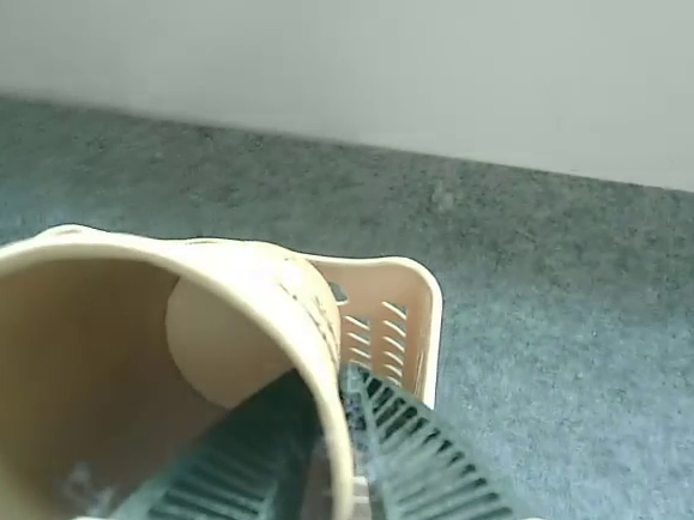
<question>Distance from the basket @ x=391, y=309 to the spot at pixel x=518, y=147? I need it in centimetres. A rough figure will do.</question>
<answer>24 cm</answer>
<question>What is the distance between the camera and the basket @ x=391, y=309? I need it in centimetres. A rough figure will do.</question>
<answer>20 cm</answer>
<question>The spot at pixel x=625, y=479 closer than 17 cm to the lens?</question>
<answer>nope</answer>
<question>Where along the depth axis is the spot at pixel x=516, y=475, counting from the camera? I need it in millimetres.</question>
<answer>292 mm</answer>
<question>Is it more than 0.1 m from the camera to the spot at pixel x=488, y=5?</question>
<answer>yep</answer>
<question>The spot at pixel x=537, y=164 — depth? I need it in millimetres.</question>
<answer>403 mm</answer>
